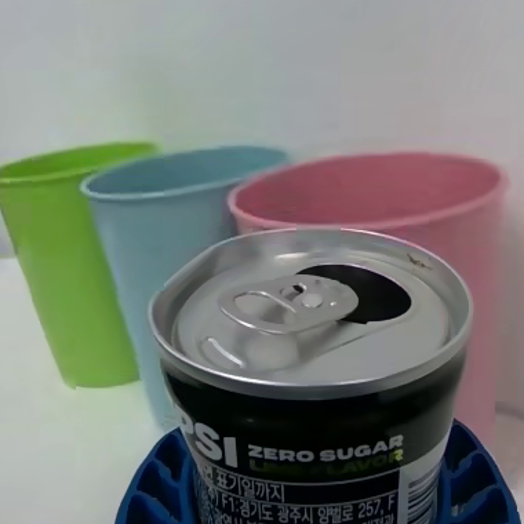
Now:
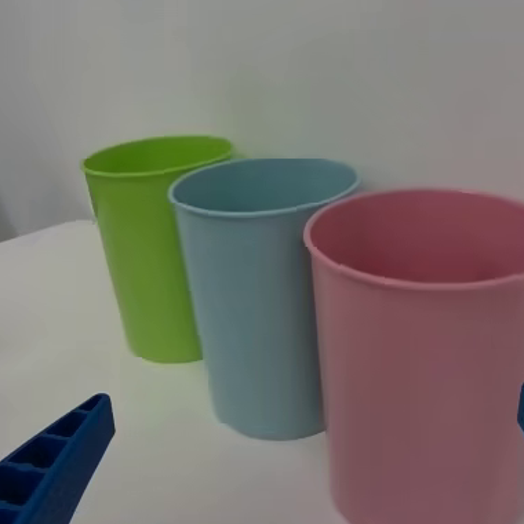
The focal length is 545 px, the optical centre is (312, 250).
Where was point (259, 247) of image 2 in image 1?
[183, 229]
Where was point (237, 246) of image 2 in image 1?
[159, 230]
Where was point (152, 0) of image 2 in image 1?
[57, 9]
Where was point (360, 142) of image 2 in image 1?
[284, 124]
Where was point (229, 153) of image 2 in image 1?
[150, 153]
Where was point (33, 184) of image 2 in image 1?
out of view
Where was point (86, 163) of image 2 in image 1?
out of view
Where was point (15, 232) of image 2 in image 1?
out of view
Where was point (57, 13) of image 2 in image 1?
out of view
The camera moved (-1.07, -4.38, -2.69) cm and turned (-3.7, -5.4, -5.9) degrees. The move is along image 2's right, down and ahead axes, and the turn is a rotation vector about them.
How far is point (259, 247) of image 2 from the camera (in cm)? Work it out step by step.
Same point in image 1: (183, 229)
Lens distortion: small
Without the rotation = (183, 229) rotated by (3.7, 5.4, 5.9) degrees = (240, 184)
Disparity in y = 184 - 247 = -63 px
Pixels from centre = 184 - 250 = -66 px
Depth = (focal length * move down - pixels from centre * move ahead) / disparity = (545 * (-4.38) - (-66) * (-2.69)) / (-63) = (-2387.1 - 177.54) / (-63) = -2564.64 / (-63) = 40.7 cm
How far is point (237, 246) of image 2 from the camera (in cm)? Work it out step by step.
Same point in image 1: (159, 230)
Lens distortion: small
Without the rotation = (159, 230) rotated by (3.7, 5.4, 5.9) degrees = (217, 183)
Disparity in y = 183 - 246 = -63 px
Pixels from centre = 183 - 250 = -67 px
Depth = (focal length * move down - pixels from centre * move ahead) / disparity = (545 * (-4.38) - (-67) * (-2.69)) / (-63) = (-2387.1 - 180.23) / (-63) = -2567.33 / (-63) = 40.8 cm
